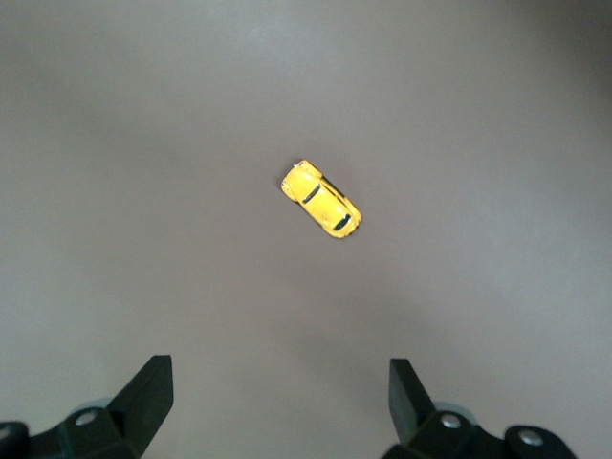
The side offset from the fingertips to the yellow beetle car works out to 1.2 inches right.
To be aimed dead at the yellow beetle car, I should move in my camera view up.
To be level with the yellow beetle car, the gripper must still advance 10.9 inches.
